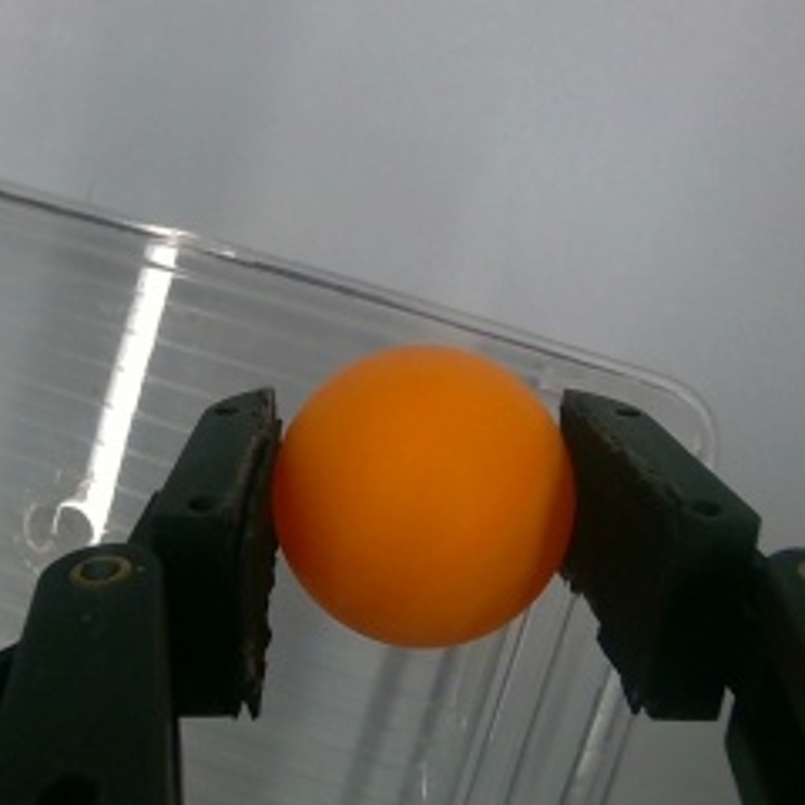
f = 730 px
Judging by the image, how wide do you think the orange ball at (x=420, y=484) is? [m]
Best guess: 0.034 m.
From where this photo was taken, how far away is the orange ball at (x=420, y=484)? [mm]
It's roughly 75 mm from the lens.
